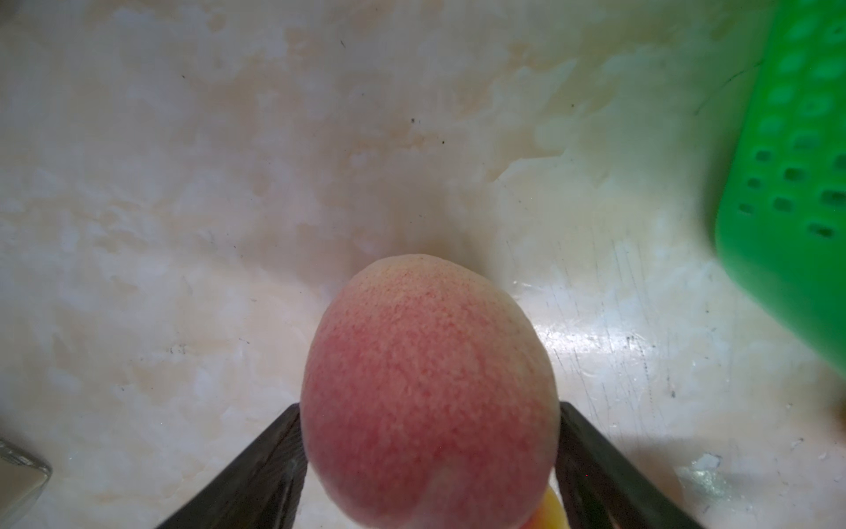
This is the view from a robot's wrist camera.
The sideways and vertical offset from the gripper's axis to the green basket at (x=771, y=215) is 3.8 inches right and 2.4 inches up.
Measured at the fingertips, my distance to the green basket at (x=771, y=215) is 4.5 inches.
